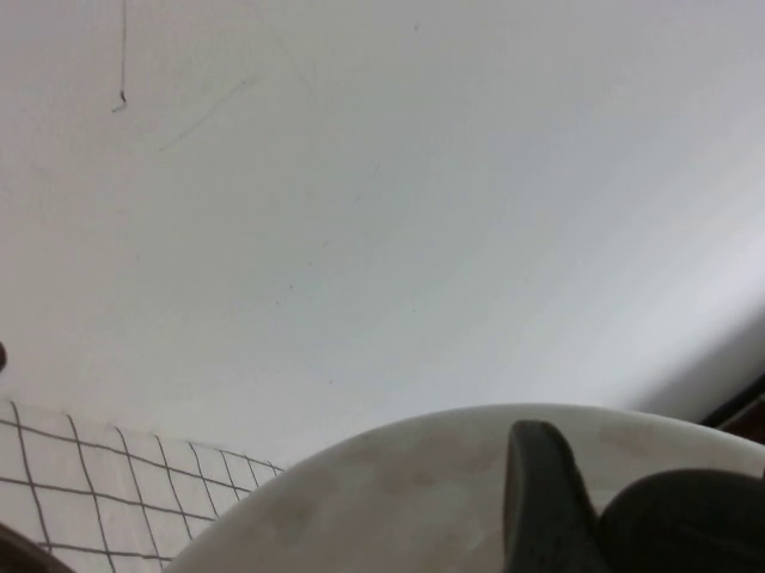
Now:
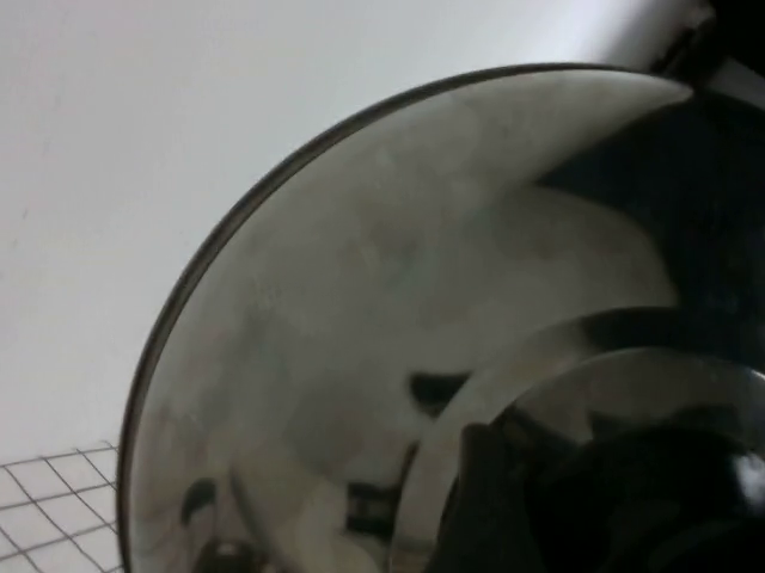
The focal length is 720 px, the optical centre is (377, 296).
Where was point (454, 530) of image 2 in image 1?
on the gripper
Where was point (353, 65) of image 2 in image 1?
[566, 183]
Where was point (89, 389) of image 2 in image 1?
[276, 390]
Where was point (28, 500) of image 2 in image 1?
[197, 471]
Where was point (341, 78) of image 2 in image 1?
[553, 191]
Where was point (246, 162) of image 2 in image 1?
[457, 239]
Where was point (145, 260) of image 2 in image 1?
[356, 295]
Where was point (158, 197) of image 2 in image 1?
[384, 247]
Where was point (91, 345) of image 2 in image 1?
[293, 352]
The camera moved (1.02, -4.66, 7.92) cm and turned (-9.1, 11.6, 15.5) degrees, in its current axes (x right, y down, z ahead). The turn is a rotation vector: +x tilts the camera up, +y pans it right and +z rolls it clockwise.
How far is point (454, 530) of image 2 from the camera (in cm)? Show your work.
Match in image 1: it moves with the camera, so can't triangulate
Depth ~ 8.1 cm
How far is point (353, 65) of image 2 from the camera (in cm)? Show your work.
Match in image 1: (566, 183)
Lens distortion: small
Corrected for the turn = (566, 183) rotated by (9.1, -11.6, -15.5) degrees = (369, 39)
Parallax in y = 39 - 65 = -26 px
Pixels from centre = 39 - 296 = -257 px
Depth = (focal length * move down - pixels from centre * move ahead) / parallax = (720 * (-4.66) - (-257) * 7.92) / (-26) = (-3355.2 - (-2035.44)) / (-26) = -1319.76 / (-26) = 50.8 cm
